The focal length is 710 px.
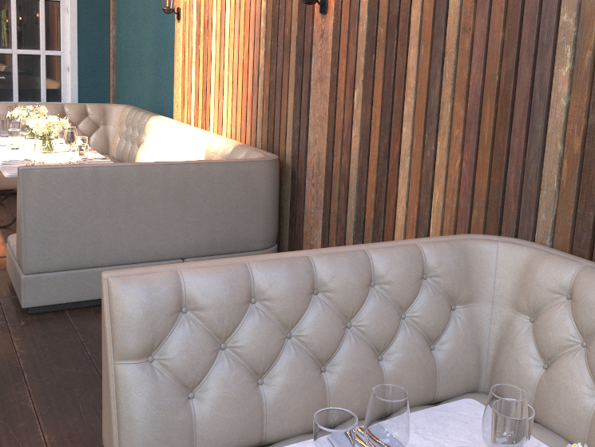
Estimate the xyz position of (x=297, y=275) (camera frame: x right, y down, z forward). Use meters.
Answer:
(0.00, 0.18, 2.42)

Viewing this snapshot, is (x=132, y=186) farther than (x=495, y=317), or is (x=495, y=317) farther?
(x=132, y=186)

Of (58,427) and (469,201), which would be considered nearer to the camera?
(58,427)

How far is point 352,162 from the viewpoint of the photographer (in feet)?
13.5

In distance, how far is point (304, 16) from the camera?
4486 mm

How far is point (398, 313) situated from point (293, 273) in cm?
46

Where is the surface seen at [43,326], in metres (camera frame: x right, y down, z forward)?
(-1.40, 0.56, 3.95)

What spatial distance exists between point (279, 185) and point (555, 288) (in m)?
2.66

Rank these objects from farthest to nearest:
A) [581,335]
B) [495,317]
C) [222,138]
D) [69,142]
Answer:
[222,138]
[69,142]
[495,317]
[581,335]

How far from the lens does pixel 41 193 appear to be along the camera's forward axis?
3955 millimetres

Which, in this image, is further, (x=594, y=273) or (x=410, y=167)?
(x=410, y=167)

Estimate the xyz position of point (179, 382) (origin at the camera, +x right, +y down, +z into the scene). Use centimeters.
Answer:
(-37, 49, 223)

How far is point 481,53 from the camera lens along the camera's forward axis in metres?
3.11

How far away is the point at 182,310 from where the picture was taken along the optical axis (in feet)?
7.42

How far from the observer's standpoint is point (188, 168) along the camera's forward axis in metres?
4.33

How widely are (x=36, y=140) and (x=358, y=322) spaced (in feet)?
11.0

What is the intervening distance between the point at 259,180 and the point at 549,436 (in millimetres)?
2606

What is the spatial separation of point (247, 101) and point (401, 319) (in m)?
3.11

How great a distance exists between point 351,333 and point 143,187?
6.91ft

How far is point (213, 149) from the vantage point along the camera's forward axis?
5471mm

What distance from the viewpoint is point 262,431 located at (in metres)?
2.36

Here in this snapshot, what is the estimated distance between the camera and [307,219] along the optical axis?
4.67m

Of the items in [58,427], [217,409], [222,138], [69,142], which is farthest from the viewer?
[222,138]
